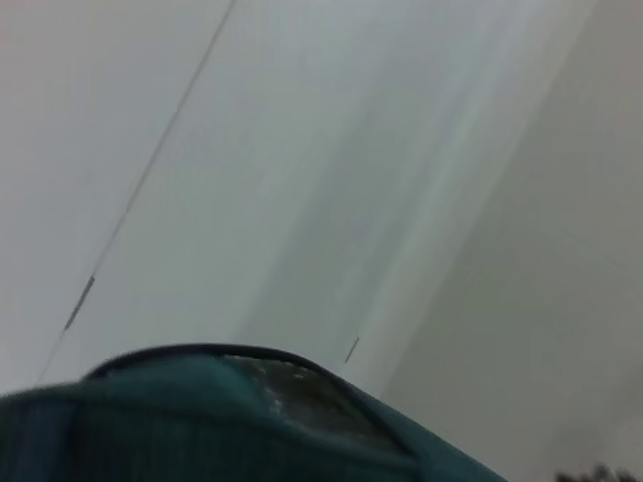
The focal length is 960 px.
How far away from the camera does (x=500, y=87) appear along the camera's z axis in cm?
129.6

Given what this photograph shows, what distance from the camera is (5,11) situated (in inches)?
19.51

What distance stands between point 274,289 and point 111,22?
0.441 meters

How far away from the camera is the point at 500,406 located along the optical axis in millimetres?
1503

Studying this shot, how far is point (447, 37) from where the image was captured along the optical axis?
1041 mm

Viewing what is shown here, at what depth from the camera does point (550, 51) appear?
1416mm

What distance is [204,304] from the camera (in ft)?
2.778

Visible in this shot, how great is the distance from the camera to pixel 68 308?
67.0 cm

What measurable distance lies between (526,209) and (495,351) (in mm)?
230

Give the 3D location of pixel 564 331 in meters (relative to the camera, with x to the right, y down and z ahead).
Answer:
(0.381, 0.142, 1.508)

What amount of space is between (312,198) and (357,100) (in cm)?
10.3

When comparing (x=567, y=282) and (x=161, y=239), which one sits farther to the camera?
(x=567, y=282)

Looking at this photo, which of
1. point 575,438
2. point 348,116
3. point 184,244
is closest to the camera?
point 184,244

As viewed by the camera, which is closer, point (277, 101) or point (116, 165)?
point (116, 165)

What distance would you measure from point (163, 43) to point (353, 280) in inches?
23.15

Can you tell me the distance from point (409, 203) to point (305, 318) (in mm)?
227

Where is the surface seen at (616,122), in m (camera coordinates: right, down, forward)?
(0.451, -0.180, 1.493)

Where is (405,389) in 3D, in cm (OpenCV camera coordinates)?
(13.4, 23.7, 152.4)

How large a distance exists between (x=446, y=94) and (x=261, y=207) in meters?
0.368

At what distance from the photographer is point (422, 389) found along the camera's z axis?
1519mm

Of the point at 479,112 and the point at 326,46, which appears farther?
the point at 479,112

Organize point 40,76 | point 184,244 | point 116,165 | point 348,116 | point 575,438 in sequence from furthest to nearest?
point 575,438 > point 348,116 > point 184,244 > point 116,165 > point 40,76

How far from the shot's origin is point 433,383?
1519mm
